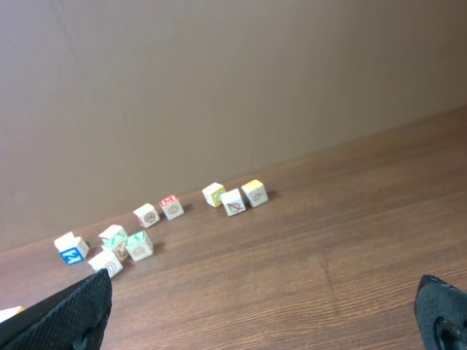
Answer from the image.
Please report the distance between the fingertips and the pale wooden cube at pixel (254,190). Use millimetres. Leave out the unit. 420
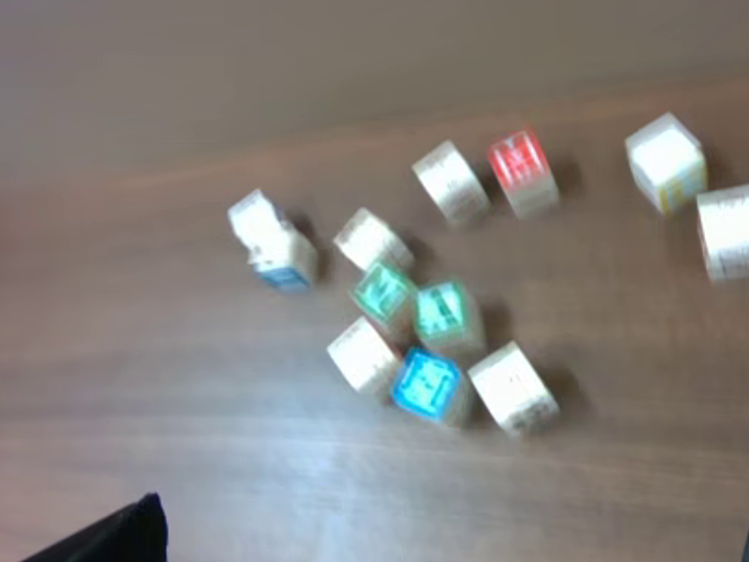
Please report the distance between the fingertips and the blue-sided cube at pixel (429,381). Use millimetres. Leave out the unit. 228
